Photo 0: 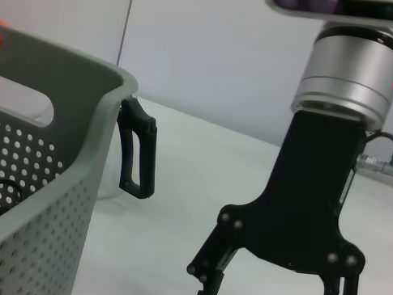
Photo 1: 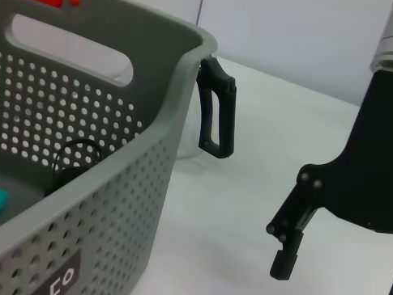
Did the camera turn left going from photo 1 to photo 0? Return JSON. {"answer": "no"}
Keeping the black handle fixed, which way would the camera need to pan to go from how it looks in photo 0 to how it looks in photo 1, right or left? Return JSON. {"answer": "left"}
